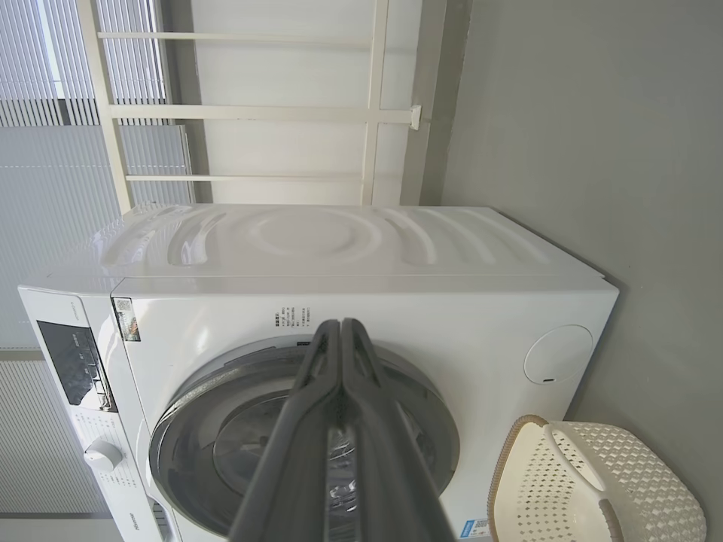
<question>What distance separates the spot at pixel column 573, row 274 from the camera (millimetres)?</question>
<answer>523</answer>
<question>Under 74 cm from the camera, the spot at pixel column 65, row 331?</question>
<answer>Yes</answer>
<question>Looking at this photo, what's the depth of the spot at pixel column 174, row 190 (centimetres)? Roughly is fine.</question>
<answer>111</answer>
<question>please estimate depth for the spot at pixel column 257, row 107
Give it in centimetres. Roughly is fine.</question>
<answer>102</answer>
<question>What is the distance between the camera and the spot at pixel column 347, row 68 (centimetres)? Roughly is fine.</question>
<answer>105</answer>
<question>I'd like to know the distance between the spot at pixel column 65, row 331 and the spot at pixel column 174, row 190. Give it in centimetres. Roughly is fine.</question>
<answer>78</answer>
